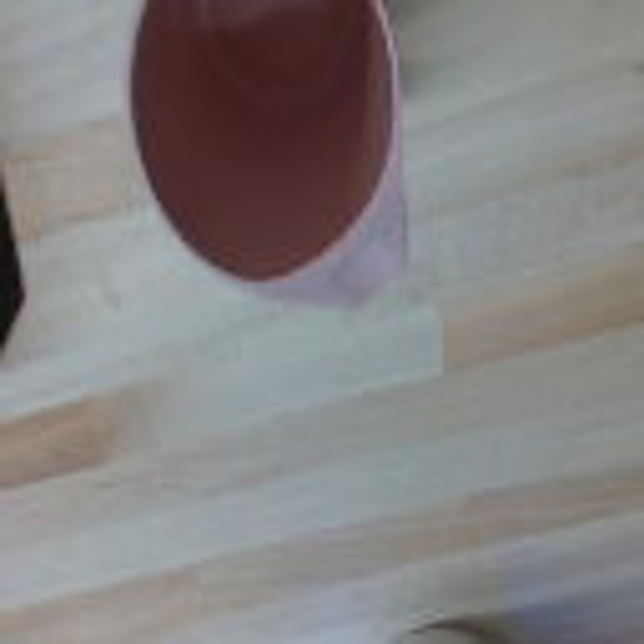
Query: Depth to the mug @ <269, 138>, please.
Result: 26.9 cm.
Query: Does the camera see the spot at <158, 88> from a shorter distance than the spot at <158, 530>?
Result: Yes.
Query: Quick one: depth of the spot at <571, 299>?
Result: 32.7 cm.
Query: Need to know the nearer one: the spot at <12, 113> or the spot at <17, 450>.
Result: The spot at <12, 113>.
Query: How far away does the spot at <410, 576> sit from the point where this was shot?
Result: 39.9 cm.
